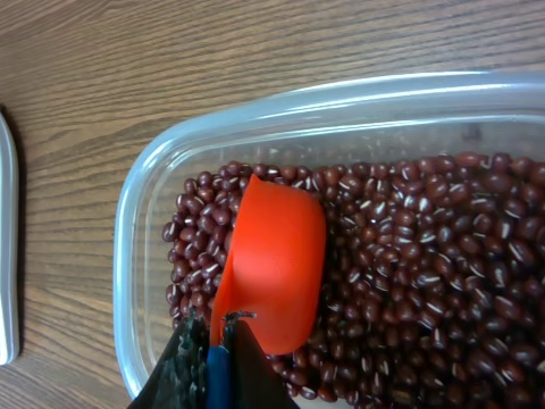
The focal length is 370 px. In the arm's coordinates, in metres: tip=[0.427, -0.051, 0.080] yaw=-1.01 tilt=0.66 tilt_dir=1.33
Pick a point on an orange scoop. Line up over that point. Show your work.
Orange scoop: at (271, 272)
Where the gripper would land: (259, 317)
Gap right in the picture: about 0.004 m
Gap up in the picture: about 0.014 m
Picture right, in the arm's axes = (cos(yaw), sin(yaw)) = (cos(-1.01), sin(-1.01)) = (0.532, -0.847)
Picture up, in the arm's axes = (-sin(yaw), cos(yaw)) = (0.847, 0.532)
Move = gap right * picture right + gap up * picture up = 0.004 * (0.532, -0.847) + 0.014 * (0.847, 0.532) = (0.014, 0.004) m
Target = tip + move = (0.427, -0.051) + (0.014, 0.004) = (0.441, -0.047) m
Distance to move = sqrt(0.014^2 + 0.004^2) = 0.015 m
Lined up before moving (within 0.02 m)? 0.015 < 0.02, so yes
